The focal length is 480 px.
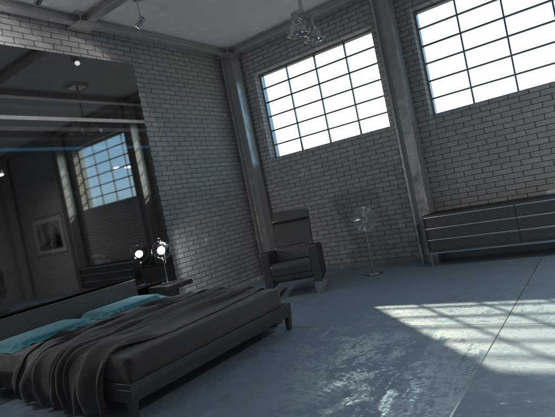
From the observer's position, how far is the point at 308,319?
4927 millimetres

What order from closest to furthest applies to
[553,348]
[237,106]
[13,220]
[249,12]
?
[553,348] < [13,220] < [249,12] < [237,106]

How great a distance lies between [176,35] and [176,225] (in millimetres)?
2843

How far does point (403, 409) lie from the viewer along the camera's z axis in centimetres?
260

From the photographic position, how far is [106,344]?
3474 millimetres

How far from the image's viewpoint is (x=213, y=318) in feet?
12.9

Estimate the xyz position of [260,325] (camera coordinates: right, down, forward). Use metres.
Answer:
(-0.15, 1.04, 4.28)

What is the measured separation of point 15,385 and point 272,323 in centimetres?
219

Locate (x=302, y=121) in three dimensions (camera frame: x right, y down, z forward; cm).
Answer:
(41, -145, 807)

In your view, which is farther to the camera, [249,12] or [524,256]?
[249,12]

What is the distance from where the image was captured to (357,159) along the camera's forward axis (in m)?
7.39

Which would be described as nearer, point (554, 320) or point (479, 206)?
point (554, 320)

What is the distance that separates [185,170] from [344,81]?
2857 mm

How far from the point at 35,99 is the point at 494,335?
5169mm

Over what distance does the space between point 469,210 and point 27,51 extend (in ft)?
18.3

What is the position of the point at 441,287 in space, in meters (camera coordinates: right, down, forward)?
(1.76, 0.84, 5.15)

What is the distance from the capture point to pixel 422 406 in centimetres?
259

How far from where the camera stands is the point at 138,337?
11.5 ft

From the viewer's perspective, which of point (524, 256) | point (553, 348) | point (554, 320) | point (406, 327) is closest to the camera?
point (553, 348)

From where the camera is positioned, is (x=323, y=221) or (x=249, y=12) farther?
(x=323, y=221)

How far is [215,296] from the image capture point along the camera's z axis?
4699 millimetres

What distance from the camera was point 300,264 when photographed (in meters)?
6.17

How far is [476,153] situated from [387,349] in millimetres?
3806
